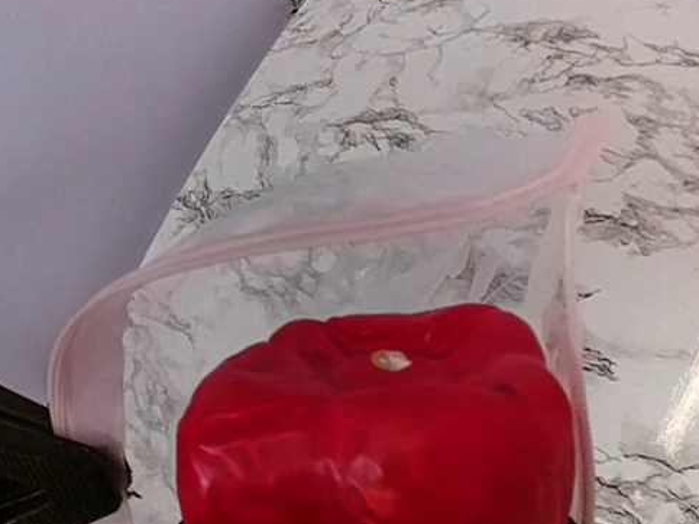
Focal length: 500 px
**Range to the point at (126, 207)? [mm] Just the number.**
656

**Range to the point at (638, 96)? [mm] Just the number.**
318

**Range to the point at (342, 410)? [mm] Just the number.**
68

**Range to the point at (348, 469)? [mm] Just the number.**
62

**Range to the point at (669, 453)? [mm] Just the number.**
229

**Range to the point at (599, 35)? [mm] Just the number.**
356

**What distance is the point at (45, 2) from the camera at? [mm] Just the number.**
487

**How far off is the point at (669, 453) from the point at (126, 207)? [mm] Just the number.**
680

